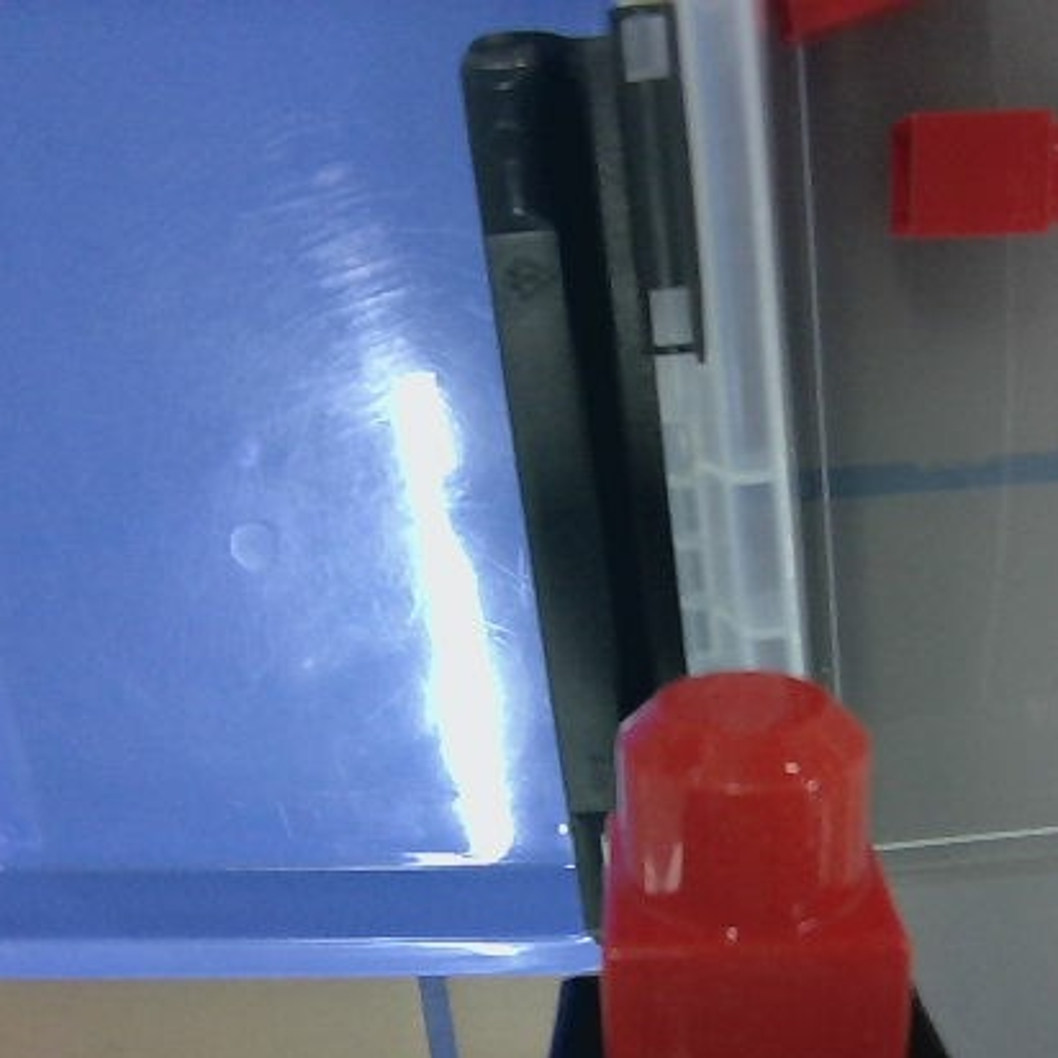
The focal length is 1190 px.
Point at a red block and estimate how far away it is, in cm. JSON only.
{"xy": [753, 936], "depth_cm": 11.8}
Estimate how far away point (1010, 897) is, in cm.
41.8
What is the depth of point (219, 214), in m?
0.34
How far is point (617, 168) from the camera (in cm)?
20.1
